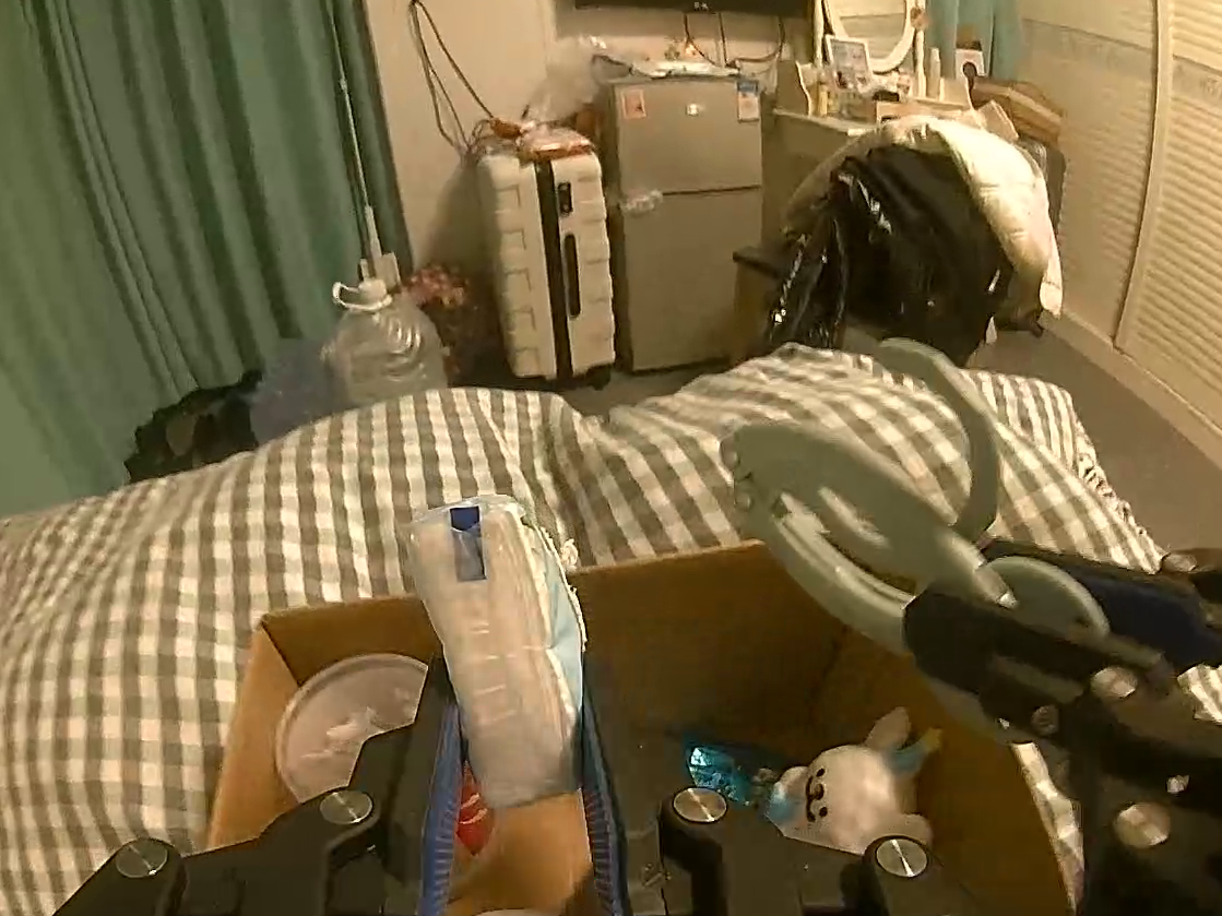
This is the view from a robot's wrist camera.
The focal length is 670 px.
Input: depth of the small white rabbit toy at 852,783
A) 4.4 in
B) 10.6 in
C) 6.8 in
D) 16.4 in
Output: C
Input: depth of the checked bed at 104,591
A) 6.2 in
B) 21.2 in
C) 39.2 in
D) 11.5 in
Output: D
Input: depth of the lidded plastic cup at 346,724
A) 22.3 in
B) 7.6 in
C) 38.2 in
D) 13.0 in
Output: B
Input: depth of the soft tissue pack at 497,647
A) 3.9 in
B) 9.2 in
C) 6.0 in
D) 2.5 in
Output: A
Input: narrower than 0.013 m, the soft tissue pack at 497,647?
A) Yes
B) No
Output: B
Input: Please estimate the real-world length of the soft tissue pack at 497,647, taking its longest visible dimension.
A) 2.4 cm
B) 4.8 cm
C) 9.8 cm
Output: B
